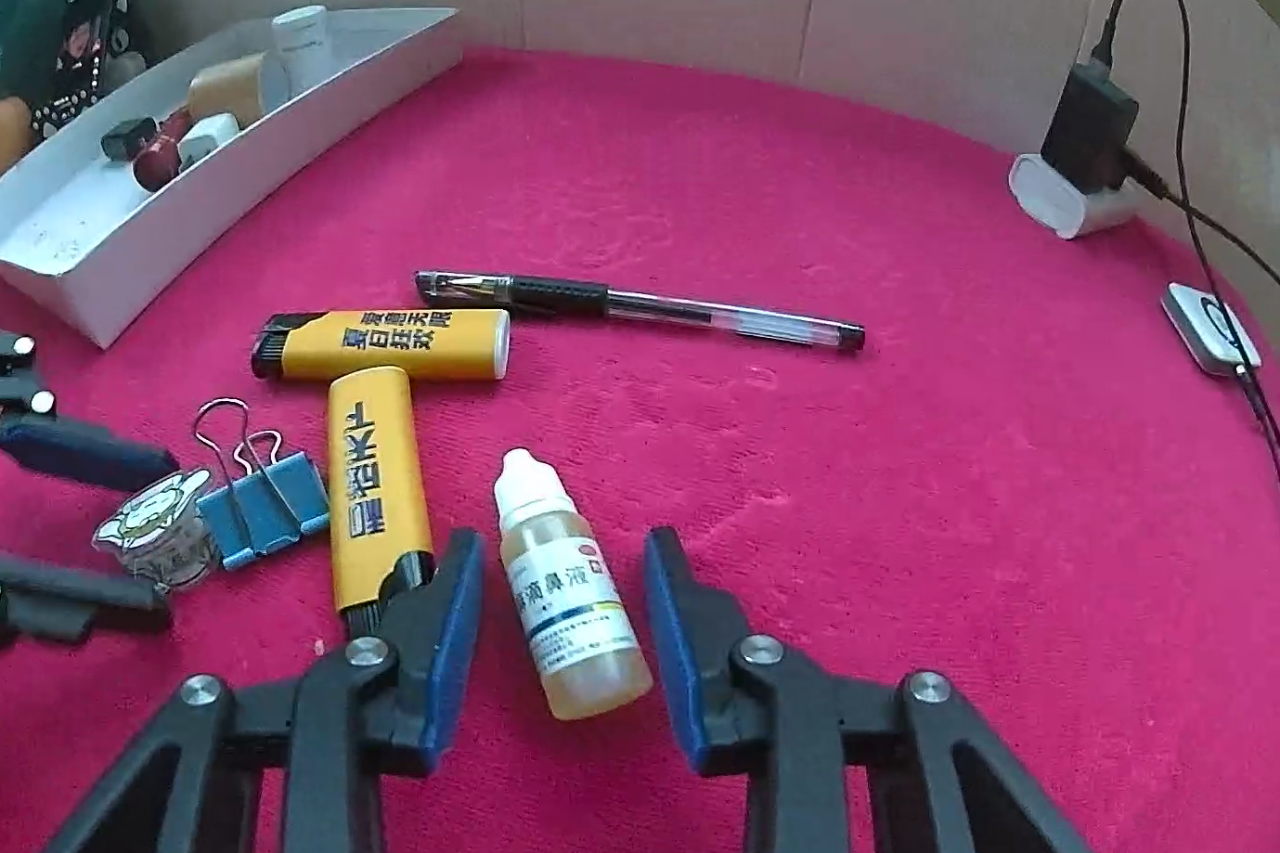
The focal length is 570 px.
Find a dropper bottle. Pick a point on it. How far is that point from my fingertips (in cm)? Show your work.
Where the fingertips would meet: pixel (568, 551), depth ≈ 12.9 cm
Dropper bottle: pixel (568, 588), depth ≈ 10.2 cm
Ahead = object depth - fingertip depth = 10.2 - 12.9 = -2.7 cm
Right of the fingertips ≈ 0.0 cm
Down from the fingertips ≈ 0.0 cm
Straight-line distance = √(ahead² + right² + down²) = √((-2.7)² + 0.0² + 0.0²) = 2.7 cm
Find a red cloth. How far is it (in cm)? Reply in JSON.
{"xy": [846, 510], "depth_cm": 13.1}
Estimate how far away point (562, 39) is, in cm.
35.1
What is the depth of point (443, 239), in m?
0.209
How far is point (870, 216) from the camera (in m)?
0.218
